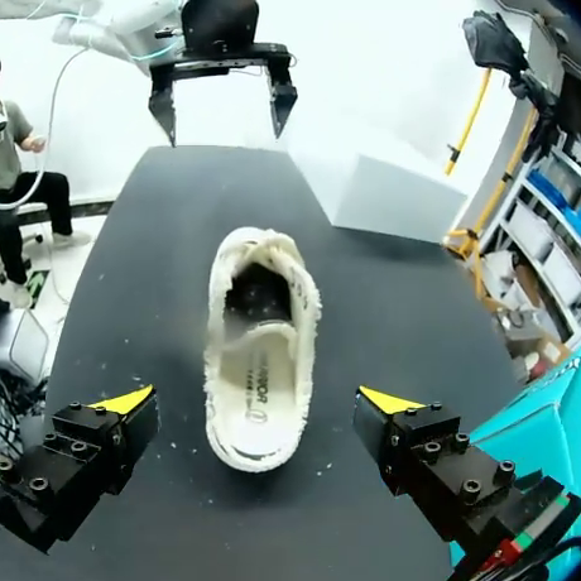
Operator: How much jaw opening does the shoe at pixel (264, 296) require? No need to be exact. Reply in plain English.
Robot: Around 0.08m across.
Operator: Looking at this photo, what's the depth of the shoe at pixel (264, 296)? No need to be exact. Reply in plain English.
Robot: Around 0.23m.
